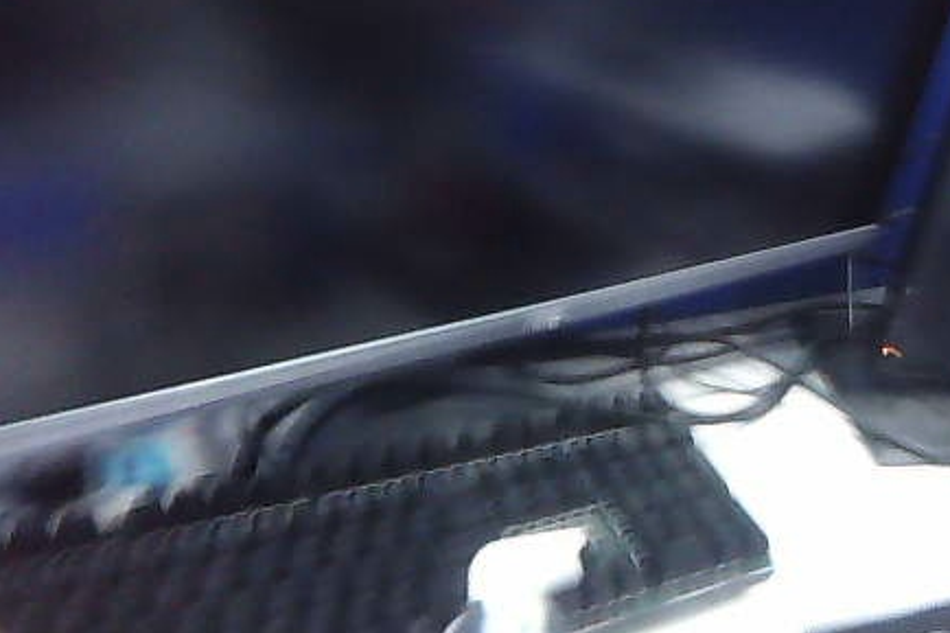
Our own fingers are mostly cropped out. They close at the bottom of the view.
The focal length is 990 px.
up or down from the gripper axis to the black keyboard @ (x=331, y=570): down
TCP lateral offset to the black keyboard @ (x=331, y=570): 4.8 inches to the left
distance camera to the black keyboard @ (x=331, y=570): 18.2 inches
